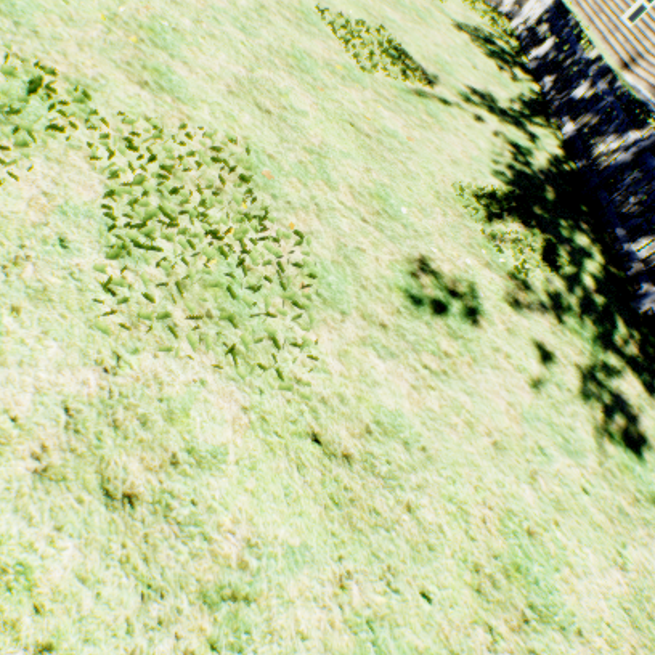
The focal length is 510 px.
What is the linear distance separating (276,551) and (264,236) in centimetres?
222

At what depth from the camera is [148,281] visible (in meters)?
3.27

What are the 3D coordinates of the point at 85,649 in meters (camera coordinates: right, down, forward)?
(-1.03, 1.33, 2.31)

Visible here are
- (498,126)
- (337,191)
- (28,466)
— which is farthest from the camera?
(498,126)

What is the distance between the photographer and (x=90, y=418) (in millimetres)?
2742

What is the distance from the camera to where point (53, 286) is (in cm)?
297

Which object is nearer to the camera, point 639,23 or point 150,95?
point 150,95

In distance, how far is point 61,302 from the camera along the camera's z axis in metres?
2.95

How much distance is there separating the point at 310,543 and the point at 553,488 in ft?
7.42

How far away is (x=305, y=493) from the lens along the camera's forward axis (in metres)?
3.20

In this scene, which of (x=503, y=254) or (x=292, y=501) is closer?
(x=292, y=501)

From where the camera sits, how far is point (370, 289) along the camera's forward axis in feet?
14.7

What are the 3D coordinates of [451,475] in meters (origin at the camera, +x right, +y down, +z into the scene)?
(0.86, 1.01, 3.88)

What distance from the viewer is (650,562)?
452cm

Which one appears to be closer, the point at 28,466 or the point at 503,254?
the point at 28,466

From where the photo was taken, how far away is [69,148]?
3540 mm

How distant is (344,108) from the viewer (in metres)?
6.04

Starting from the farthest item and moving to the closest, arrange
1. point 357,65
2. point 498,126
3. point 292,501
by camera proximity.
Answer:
point 498,126 → point 357,65 → point 292,501

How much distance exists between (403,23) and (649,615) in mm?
9148

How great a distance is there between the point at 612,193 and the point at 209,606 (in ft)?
26.9

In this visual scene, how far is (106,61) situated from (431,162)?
156 inches

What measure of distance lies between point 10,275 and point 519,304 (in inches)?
187

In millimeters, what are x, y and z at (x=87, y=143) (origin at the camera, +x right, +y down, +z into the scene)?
(-1818, -1390, 3608)
